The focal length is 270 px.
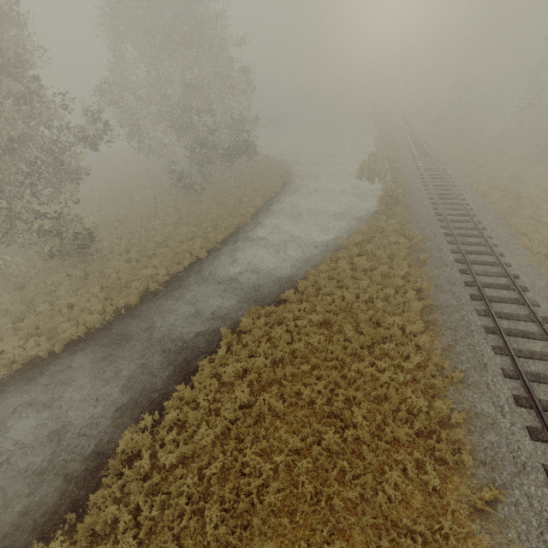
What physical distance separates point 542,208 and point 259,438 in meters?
24.1

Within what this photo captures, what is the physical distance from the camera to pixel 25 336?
43.0ft

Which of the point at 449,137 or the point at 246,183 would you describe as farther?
the point at 449,137

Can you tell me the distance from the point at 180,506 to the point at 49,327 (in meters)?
11.1

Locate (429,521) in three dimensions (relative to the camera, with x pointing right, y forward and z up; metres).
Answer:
(3.97, 7.00, -6.33)

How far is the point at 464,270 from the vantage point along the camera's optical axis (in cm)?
1386

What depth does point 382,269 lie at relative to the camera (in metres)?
15.0

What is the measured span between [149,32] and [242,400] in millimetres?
26818

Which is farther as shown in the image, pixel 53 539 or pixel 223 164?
pixel 223 164

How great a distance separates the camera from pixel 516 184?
76.7ft

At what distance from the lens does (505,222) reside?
18.2 m

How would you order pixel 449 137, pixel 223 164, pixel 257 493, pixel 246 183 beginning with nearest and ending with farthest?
pixel 257 493
pixel 246 183
pixel 223 164
pixel 449 137

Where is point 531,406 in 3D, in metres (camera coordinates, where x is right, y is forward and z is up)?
(7.82, 8.33, -4.02)

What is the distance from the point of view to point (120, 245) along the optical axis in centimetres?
1983

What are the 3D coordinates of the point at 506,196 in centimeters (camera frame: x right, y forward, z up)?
(1835, 2162, 612)

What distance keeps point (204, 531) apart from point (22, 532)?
16.8 feet

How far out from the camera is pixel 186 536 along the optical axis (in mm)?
7164

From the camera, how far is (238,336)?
12.6 m

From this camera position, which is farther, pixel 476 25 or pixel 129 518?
pixel 476 25

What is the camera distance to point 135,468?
8.27 metres

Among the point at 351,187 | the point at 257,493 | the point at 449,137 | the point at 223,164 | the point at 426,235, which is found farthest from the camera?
the point at 449,137
